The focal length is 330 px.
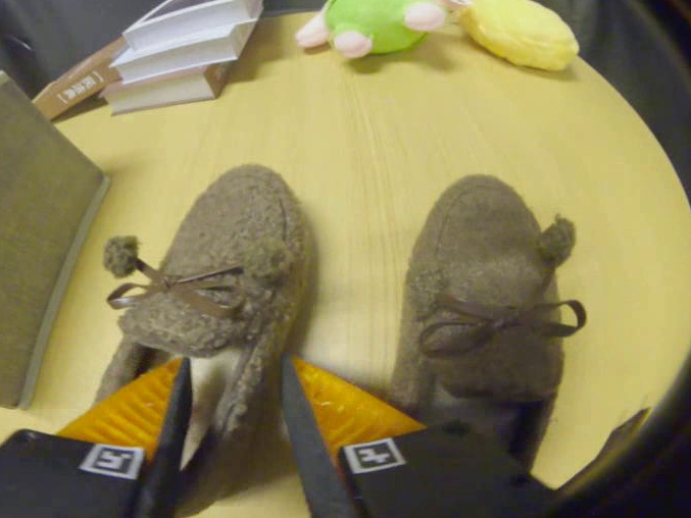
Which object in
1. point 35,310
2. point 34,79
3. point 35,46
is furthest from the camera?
point 34,79

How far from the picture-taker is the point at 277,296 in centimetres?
14.2

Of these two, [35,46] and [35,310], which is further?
[35,46]

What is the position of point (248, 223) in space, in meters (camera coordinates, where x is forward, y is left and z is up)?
(0.153, 0.046, 0.019)

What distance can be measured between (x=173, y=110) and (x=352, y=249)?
286mm

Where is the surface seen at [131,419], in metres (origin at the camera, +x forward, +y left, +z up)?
(0.076, 0.060, -0.060)

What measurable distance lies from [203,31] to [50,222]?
0.298 m

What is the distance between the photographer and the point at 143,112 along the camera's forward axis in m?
0.315

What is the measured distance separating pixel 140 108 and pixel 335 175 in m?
0.282

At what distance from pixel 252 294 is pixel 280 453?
0.106m

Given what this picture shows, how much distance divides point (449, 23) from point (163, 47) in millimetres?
435

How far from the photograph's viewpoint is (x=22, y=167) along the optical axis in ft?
0.506

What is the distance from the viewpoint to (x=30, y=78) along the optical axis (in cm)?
48.0

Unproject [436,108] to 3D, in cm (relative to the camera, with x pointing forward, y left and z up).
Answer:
(28.6, -9.8, 15.8)

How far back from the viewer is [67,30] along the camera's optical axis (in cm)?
43.6

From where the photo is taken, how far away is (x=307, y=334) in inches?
7.43

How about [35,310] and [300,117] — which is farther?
[300,117]

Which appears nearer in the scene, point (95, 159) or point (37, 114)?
point (37, 114)

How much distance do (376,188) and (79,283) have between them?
24.9 cm

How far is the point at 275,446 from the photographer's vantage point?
0.498 feet

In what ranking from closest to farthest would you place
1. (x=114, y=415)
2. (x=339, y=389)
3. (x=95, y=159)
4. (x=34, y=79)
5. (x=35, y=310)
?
(x=114, y=415) < (x=339, y=389) < (x=35, y=310) < (x=95, y=159) < (x=34, y=79)

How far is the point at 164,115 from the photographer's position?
1.006 feet

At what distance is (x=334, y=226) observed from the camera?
8.82 inches
